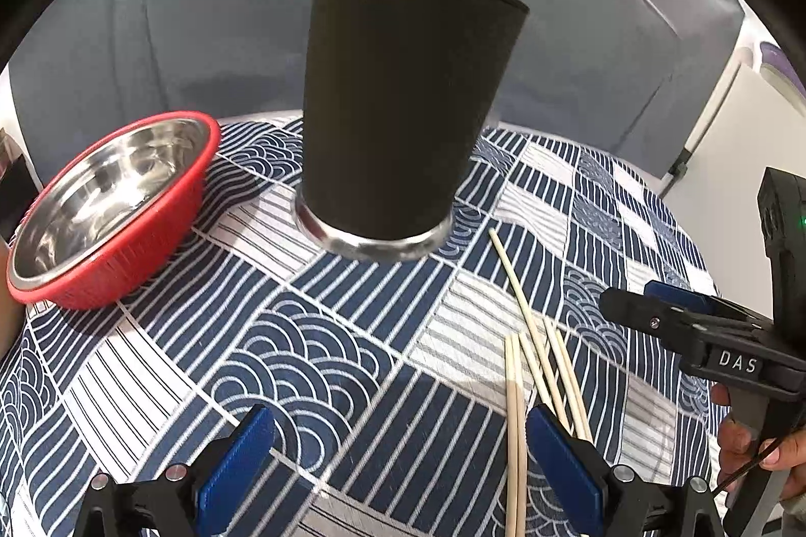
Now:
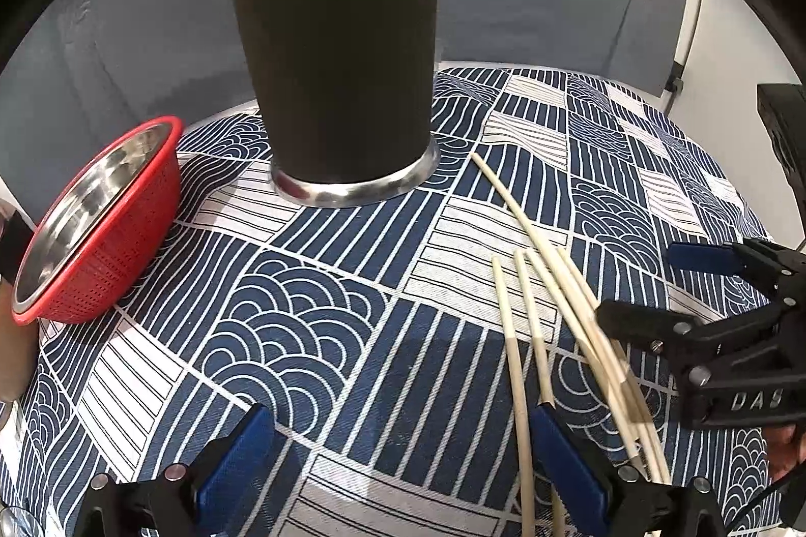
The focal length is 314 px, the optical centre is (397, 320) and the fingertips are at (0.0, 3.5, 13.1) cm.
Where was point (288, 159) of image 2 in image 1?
[321, 199]
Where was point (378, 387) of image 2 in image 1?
[379, 439]
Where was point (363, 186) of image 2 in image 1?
[382, 243]
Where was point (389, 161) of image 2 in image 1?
[413, 227]
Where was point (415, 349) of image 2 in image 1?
[414, 411]
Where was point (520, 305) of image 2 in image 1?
[503, 385]
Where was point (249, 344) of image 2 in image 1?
[262, 380]
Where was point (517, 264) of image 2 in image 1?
[507, 347]
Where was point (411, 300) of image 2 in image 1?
[414, 367]
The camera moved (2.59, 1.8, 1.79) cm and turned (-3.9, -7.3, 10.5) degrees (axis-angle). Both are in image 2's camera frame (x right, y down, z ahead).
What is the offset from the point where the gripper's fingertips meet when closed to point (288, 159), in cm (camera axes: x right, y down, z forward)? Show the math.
Match in image 1: (321, 199)
Lens distortion: too large to triangulate
Depth ≈ 15.4 cm
Right of the camera ≈ -6.2 cm
Down from the camera ≈ -9.1 cm
Offset = (right, down, depth) − fingertips = (-6.2, -9.1, 15.4) − (0.0, 3.5, 13.1) = (-6.2, -12.6, 2.3) cm
If I closed now, would that point be between the fingertips? no
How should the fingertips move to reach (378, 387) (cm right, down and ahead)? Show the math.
Match in image 1: (379, 439)
Lens distortion: small
Without the rotation = (379, 439) rotated by (3.9, 7.3, -10.5) degrees = (439, 413)
Shift in x = 439 − 378 = 61 px
Pixels from centre = 439 − 397 = 42 px
Depth = (focal length × move right − pixels from centre × move ahead) ÷ shift = (314 × 2.59 − 42 × 1.79) ÷ 61 = (813.26 − 75.18) ÷ 61 = 738.08 ÷ 61 = 12.1 cm
Right of the camera = (x − centre x) × depth ÷ focal length = (378 − 397) × 12.1 ÷ 314 = -0.7 cm
Down from the camera = (y − centre y) × depth ÷ focal length = (387 − 320) × 12.1 ÷ 314 = 2.6 cm
Offset = (right, down, depth) − fingertips = (-0.7, 2.6, 12.1) − (0.0, 3.5, 13.1) = (-0.7, -0.9, -1.0) cm
If I closed now, would that point be between the fingertips? maybe
